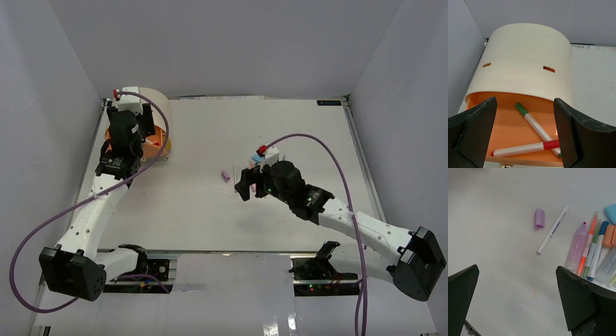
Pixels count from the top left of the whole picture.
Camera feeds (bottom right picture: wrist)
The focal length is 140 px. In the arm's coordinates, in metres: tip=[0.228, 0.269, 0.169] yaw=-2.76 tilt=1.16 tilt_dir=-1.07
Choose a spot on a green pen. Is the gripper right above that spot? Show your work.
Green pen: at (595, 238)
Going straight down, the gripper lands at: (539, 279)
Gap right in the image: about 0.117 m
Gap up in the image: about 0.078 m
Image right, in the arm's axes = (cos(yaw), sin(yaw)) = (cos(-2.76), sin(-2.76)) = (-0.928, -0.372)
Image up, in the arm's axes = (-sin(yaw), cos(yaw)) = (0.372, -0.928)
Move = gap right * image right + gap up * image up = 0.117 * (-0.928, -0.372) + 0.078 * (0.372, -0.928) = (-0.080, -0.116) m
Target = tip + move = (0.228, 0.269) + (-0.080, -0.116) = (0.148, 0.153) m
Distance to move = sqrt((-0.080)^2 + (-0.116)^2) = 0.141 m
Lined up (within 0.02 m)? 0.141 >= 0.02, so no
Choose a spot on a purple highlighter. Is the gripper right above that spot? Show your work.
Purple highlighter: at (577, 247)
Going straight down, the gripper lands at: (539, 279)
Gap right in the image: about 0.080 m
Gap up in the image: about 0.059 m
Image right, in the arm's axes = (cos(yaw), sin(yaw)) = (cos(-2.76), sin(-2.76)) = (-0.928, -0.372)
Image up, in the arm's axes = (-sin(yaw), cos(yaw)) = (0.372, -0.928)
Move = gap right * image right + gap up * image up = 0.080 * (-0.928, -0.372) + 0.059 * (0.372, -0.928) = (-0.052, -0.085) m
Target = tip + move = (0.228, 0.269) + (-0.052, -0.085) = (0.176, 0.184) m
Distance to move = sqrt((-0.052)^2 + (-0.085)^2) = 0.100 m
Lined up (within 0.02 m)? 0.100 >= 0.02, so no
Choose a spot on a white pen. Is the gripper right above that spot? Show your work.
White pen: at (553, 230)
Going straight down, the gripper lands at: (539, 279)
Gap right in the image: about 0.035 m
Gap up in the image: about 0.102 m
Image right, in the arm's axes = (cos(yaw), sin(yaw)) = (cos(-2.76), sin(-2.76)) = (-0.928, -0.372)
Image up, in the arm's axes = (-sin(yaw), cos(yaw)) = (0.372, -0.928)
Move = gap right * image right + gap up * image up = 0.035 * (-0.928, -0.372) + 0.102 * (0.372, -0.928) = (0.005, -0.108) m
Target = tip + move = (0.228, 0.269) + (0.005, -0.108) = (0.233, 0.161) m
Distance to move = sqrt(0.005^2 + (-0.108)^2) = 0.108 m
Lined up (within 0.02 m)? 0.108 >= 0.02, so no
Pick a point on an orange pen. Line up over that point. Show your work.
Orange pen: at (588, 246)
Going straight down, the gripper lands at: (539, 279)
Gap right in the image: about 0.101 m
Gap up in the image: about 0.061 m
Image right, in the arm's axes = (cos(yaw), sin(yaw)) = (cos(-2.76), sin(-2.76)) = (-0.928, -0.372)
Image up, in the arm's axes = (-sin(yaw), cos(yaw)) = (0.372, -0.928)
Move = gap right * image right + gap up * image up = 0.101 * (-0.928, -0.372) + 0.061 * (0.372, -0.928) = (-0.071, -0.094) m
Target = tip + move = (0.228, 0.269) + (-0.071, -0.094) = (0.157, 0.175) m
Distance to move = sqrt((-0.071)^2 + (-0.094)^2) = 0.118 m
Already lined up (within 0.02 m)? 0.118 >= 0.02, so no
